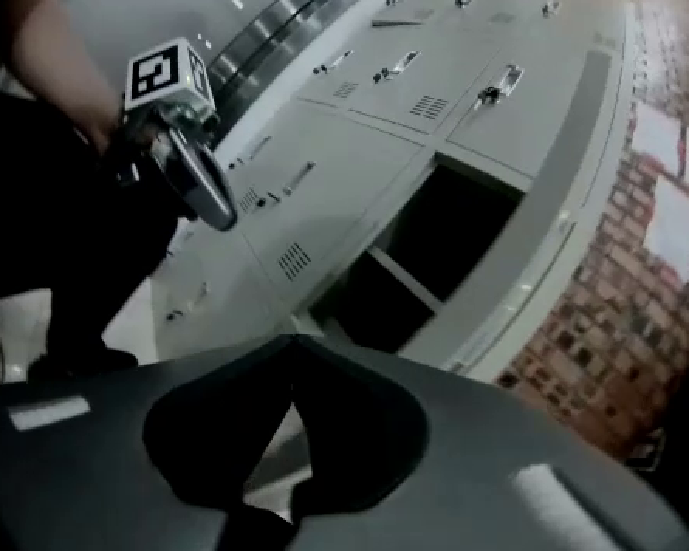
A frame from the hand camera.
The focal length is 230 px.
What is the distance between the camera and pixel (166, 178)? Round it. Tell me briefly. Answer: Looking through the camera, pixel (166, 178) is about 16 cm away.
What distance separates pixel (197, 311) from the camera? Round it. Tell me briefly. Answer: The range from the camera to pixel (197, 311) is 58 cm.
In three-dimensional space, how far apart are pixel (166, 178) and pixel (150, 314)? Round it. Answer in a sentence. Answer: A straight line from pixel (166, 178) to pixel (150, 314) would be 80 cm long.
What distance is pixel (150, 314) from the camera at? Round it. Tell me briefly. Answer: In camera coordinates, pixel (150, 314) has a depth of 69 cm.
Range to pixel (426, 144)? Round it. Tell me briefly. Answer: The image puts pixel (426, 144) at a depth of 42 cm.
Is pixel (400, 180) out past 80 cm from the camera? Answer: Nope.
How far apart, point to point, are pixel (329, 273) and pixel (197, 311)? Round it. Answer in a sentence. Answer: The vector from pixel (329, 273) to pixel (197, 311) has a length of 42 cm.
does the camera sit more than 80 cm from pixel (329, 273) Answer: Nope.
